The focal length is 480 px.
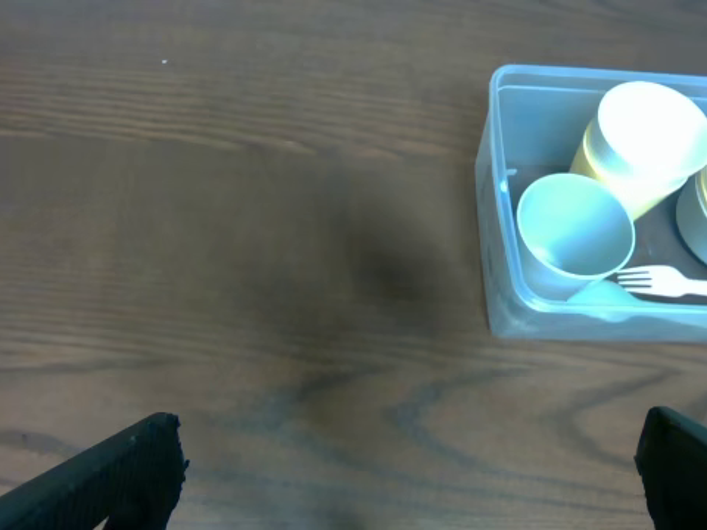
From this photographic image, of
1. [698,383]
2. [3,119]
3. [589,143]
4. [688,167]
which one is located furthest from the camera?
[3,119]

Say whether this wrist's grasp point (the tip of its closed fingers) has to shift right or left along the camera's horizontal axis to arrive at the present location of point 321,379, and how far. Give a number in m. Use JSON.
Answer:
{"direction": "left", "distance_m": 0.030}

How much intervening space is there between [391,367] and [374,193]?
0.477 ft

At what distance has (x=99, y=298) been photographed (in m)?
0.360

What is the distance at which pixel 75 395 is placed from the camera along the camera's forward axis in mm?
331

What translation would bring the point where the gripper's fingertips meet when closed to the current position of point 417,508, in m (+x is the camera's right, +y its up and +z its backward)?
(0.032, -0.121, -0.205)

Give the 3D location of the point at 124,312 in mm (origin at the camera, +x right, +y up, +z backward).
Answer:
(-161, -34, -355)

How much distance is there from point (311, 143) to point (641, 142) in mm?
257

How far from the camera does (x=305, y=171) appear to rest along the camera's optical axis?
1.336ft

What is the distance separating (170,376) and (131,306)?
0.197 ft

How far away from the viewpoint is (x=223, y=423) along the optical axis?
0.323 meters

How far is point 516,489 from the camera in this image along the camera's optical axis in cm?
30.3

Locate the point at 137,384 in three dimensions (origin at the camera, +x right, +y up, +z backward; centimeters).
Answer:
(-14.3, -8.0, -33.4)

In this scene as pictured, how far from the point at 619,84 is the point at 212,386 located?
0.342m

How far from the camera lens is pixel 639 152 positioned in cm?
28.1

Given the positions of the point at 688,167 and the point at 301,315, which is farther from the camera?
the point at 301,315

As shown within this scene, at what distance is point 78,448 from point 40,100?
29.8cm

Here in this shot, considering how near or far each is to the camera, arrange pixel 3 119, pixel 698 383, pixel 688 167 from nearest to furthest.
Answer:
pixel 688 167 → pixel 698 383 → pixel 3 119

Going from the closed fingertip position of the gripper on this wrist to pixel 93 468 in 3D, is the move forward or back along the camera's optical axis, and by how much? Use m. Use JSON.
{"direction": "back", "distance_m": 0.019}

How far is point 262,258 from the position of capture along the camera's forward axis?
14.70 inches

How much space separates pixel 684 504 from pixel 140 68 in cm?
50.2

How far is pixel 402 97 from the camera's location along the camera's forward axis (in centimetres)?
44.2

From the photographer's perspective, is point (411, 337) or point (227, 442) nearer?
point (227, 442)

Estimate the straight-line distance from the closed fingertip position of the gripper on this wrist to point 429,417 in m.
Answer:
0.243

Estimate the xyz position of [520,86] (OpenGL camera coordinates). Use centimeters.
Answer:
(12.0, 12.8, -33.2)

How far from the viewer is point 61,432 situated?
1.055 ft
